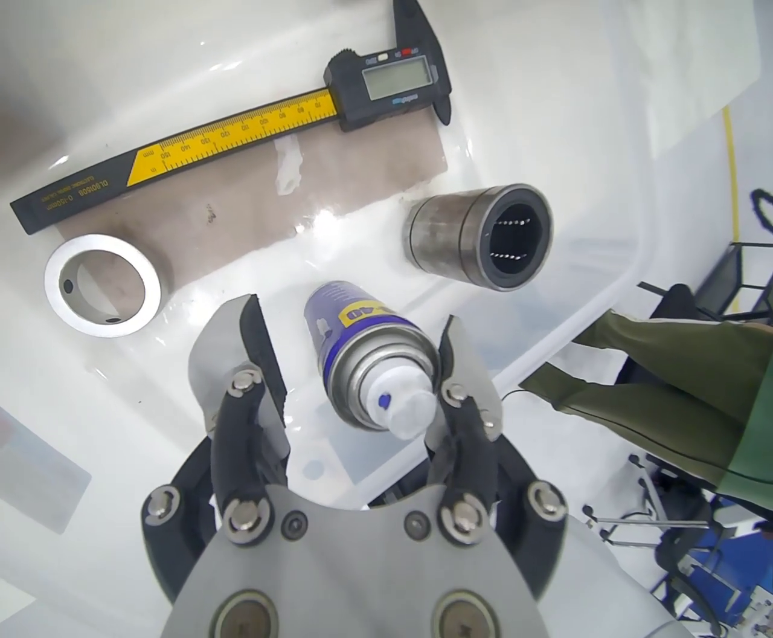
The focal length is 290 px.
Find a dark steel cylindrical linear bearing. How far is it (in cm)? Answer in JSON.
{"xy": [459, 237], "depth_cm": 14.0}
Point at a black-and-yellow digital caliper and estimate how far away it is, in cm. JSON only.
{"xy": [240, 131], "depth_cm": 14.0}
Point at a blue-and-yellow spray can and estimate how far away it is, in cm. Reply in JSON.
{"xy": [356, 355], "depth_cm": 10.1}
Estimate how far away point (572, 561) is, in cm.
28.8
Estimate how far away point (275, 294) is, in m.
0.176
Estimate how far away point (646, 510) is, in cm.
214.0
